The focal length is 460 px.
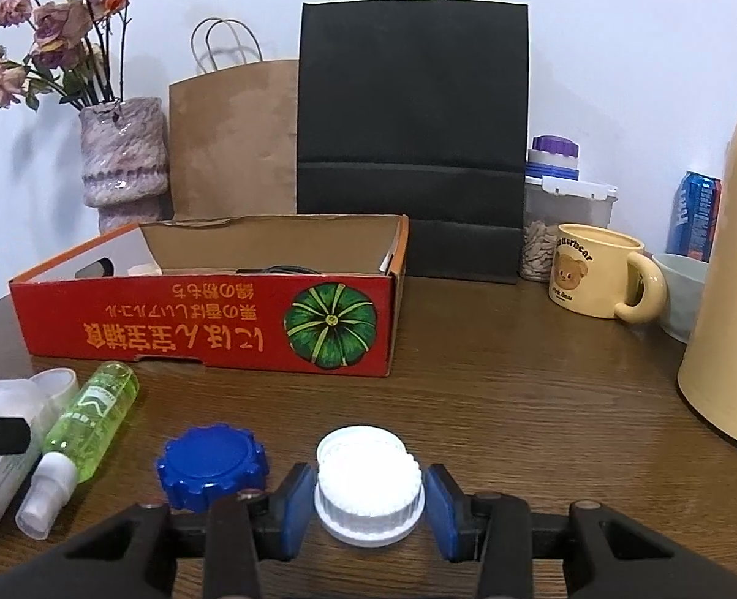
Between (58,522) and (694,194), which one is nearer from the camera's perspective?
(58,522)

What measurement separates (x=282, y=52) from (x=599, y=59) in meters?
0.429

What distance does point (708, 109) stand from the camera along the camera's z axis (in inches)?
18.80

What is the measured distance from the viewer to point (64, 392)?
232mm

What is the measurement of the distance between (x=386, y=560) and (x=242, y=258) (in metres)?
0.420

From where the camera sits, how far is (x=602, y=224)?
18.58 inches

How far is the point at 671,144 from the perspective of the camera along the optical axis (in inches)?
20.16

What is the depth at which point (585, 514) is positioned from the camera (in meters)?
0.079

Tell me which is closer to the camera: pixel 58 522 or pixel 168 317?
pixel 58 522

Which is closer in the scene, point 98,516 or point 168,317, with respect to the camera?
point 98,516

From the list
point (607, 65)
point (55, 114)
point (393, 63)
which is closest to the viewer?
point (393, 63)

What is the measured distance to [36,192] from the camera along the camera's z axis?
0.706 metres

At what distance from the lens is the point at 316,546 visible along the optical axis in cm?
16.6

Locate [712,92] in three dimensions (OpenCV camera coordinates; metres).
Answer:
(0.486, -0.323, 0.466)

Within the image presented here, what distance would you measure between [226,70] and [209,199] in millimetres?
183

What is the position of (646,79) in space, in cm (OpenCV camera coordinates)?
(37.4, -31.9, 49.0)

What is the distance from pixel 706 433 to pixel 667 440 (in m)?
0.039

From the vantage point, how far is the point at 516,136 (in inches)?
17.68

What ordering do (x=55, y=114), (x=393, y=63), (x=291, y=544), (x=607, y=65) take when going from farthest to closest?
(x=55, y=114) → (x=607, y=65) → (x=393, y=63) → (x=291, y=544)

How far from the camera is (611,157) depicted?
541mm

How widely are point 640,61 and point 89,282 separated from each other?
26.89 inches

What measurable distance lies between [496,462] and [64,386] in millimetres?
262

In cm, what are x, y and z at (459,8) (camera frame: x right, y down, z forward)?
(9.7, -32.3, 41.9)
